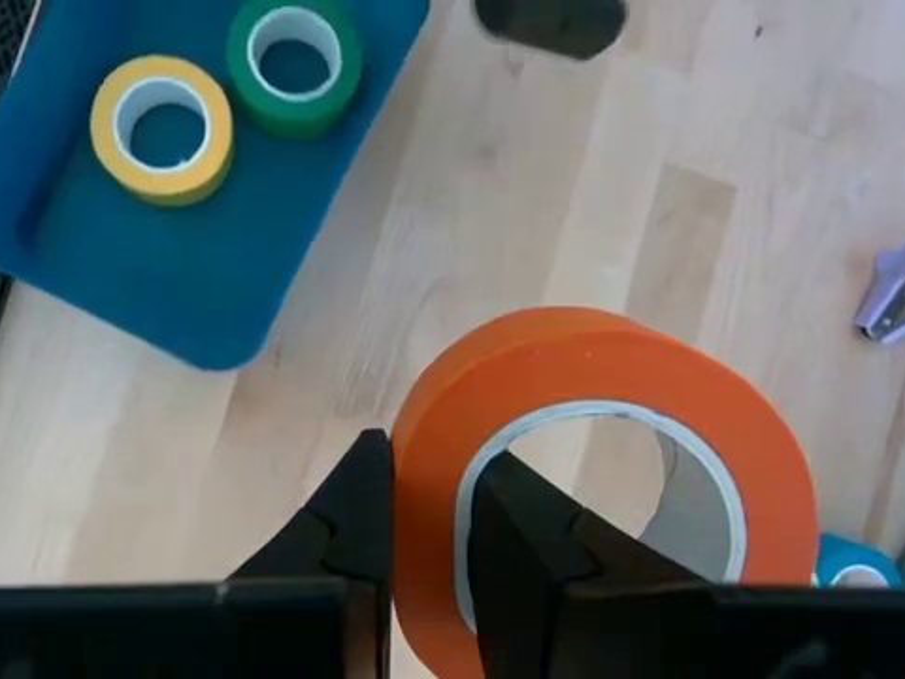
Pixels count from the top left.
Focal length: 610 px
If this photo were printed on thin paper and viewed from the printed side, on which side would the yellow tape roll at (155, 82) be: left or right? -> left
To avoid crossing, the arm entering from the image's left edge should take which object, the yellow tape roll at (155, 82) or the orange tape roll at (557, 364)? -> the yellow tape roll
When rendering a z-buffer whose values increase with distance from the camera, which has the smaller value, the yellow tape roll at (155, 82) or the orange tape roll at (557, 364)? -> the orange tape roll
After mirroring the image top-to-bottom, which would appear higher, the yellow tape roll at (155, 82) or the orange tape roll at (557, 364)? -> the orange tape roll
